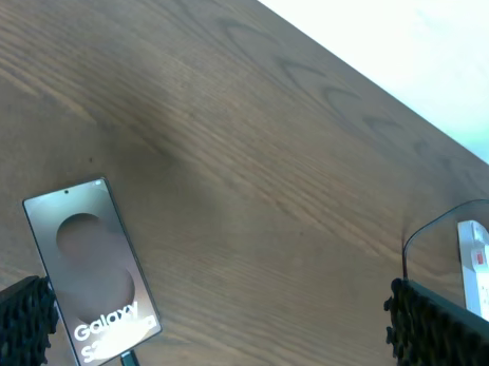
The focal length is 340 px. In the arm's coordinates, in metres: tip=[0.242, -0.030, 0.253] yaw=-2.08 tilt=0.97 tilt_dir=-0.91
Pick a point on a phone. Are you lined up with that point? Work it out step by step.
Phone: at (90, 259)
Spot straight below the gripper: (84, 314)
Offset right in the picture ~ -0.003 m
Offset up in the picture ~ 0.046 m
Picture right, in the arm's axes = (cos(yaw), sin(yaw)) = (cos(-2.08), sin(-2.08)) = (-0.487, -0.873)
Picture up, in the arm's axes = (-sin(yaw), cos(yaw)) = (0.873, -0.487)
Move = offset right * picture right + offset up * picture up = -0.003 * (-0.487, -0.873) + 0.046 * (0.873, -0.487) = (0.042, -0.020) m
Goal = tip + move = (0.242, -0.030) + (0.042, -0.020) = (0.284, -0.050) m
Distance to move = sqrt(0.042**2 + (-0.020)**2) = 0.047 m
Lined up (within 0.02 m)? 0.047 >= 0.02, so no
